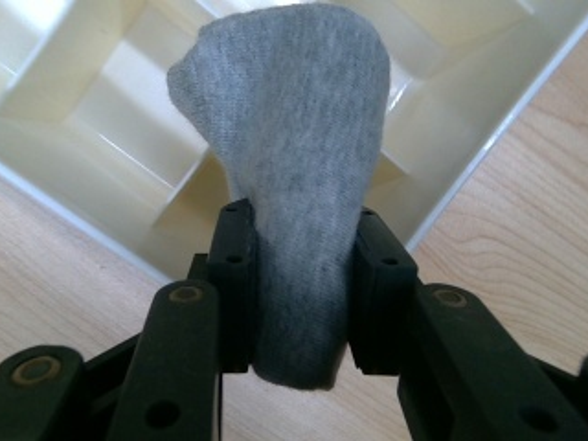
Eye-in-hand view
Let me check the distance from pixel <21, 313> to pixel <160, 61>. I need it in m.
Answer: 0.127 m
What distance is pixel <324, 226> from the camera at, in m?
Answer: 0.082 m
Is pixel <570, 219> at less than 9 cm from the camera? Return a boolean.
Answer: false
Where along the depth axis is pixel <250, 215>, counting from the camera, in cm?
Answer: 9.4 cm
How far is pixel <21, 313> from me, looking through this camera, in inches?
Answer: 6.6 in
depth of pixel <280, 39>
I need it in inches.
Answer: 3.4 in
